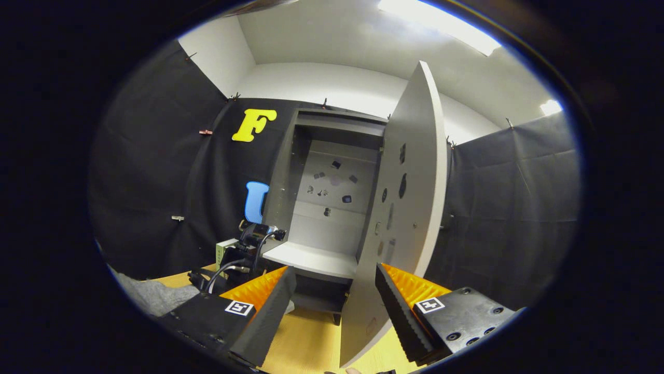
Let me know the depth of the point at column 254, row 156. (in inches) 25 in
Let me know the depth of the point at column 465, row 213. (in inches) 32 in
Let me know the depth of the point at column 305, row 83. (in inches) 39 in
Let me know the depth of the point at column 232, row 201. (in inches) 25 in
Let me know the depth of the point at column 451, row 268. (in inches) 29 in
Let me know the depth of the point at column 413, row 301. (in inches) 3 in
